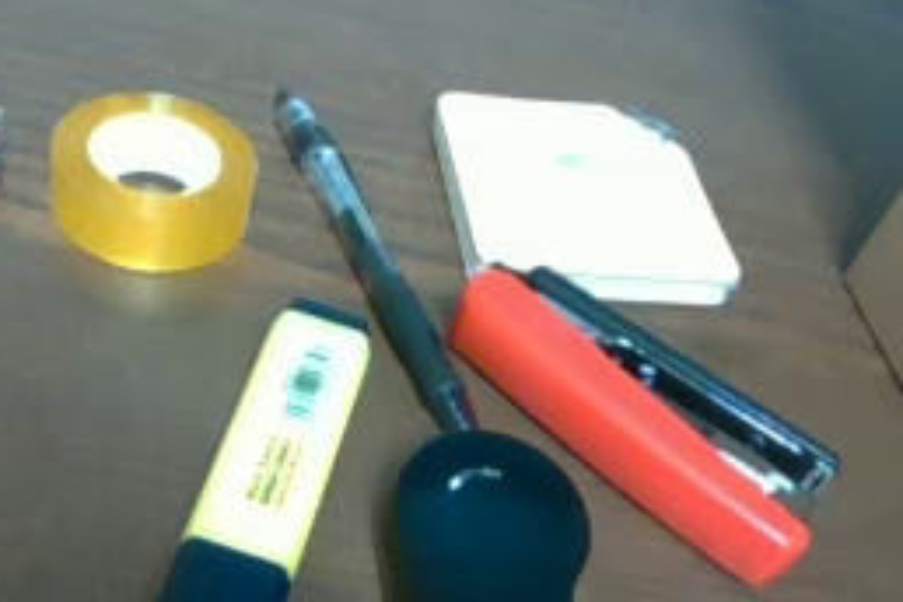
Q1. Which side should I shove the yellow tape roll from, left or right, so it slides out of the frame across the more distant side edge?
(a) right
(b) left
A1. (b) left

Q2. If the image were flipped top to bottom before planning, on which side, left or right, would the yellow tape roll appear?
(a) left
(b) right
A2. (a) left

